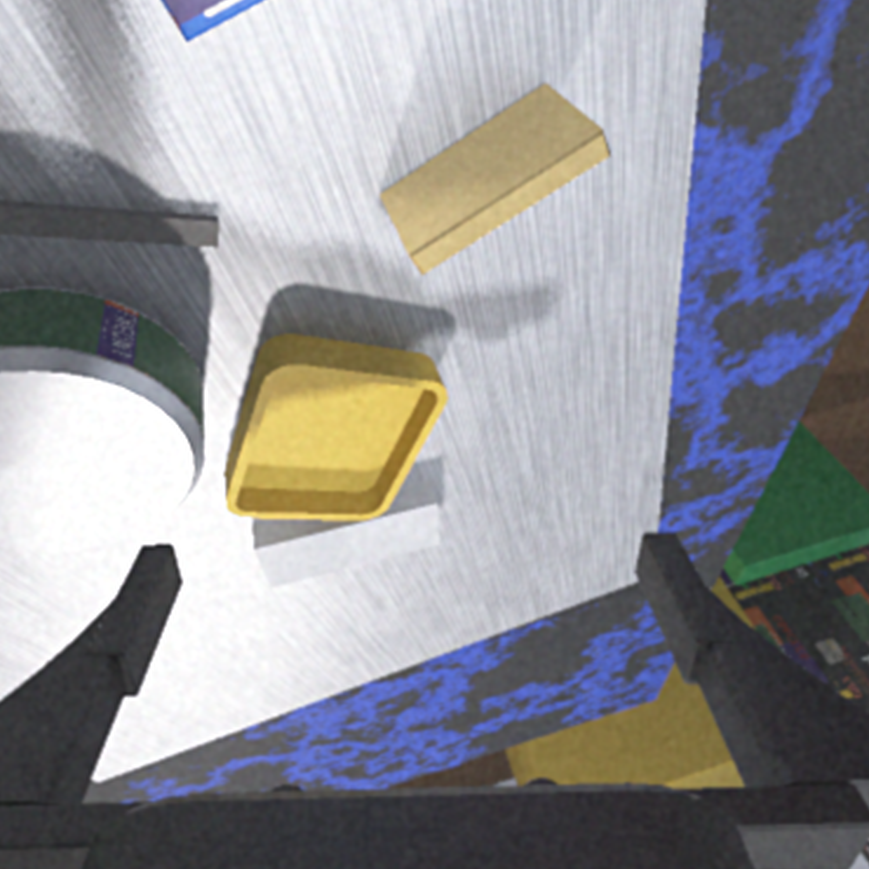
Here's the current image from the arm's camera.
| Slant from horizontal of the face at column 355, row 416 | 0° |
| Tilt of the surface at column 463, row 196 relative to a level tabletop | 90° |
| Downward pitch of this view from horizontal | 39° |
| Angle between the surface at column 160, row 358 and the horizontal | 90° |
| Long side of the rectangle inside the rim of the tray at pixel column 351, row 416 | 7.3 centimeters |
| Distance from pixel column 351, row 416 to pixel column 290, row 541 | 6.8 centimeters |
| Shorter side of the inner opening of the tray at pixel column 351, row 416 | 6.1 centimeters |
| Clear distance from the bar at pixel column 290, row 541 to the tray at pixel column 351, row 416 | 0.5 centimeters |
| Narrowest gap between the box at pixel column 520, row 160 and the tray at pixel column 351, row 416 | 5.0 centimeters |
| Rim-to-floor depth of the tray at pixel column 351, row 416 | 1.2 centimeters |
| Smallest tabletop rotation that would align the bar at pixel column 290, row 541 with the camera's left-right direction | 2° |
